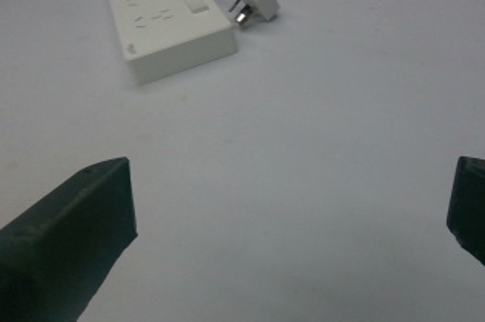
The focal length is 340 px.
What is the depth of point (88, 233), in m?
0.07
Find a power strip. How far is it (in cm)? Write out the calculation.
Pixel: (174, 28)
Opposite edges: (117, 26), (212, 0)
Apparent size = √((212 - 117)² + (26 - 0)²) = 98 px
Actual size ≈ 8.2 cm
Depth = focal length · actual size / apparent size = 340 · 8.2 / 98 = 28.4 cm
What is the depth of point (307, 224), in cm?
17.0
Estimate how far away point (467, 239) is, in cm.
8.6
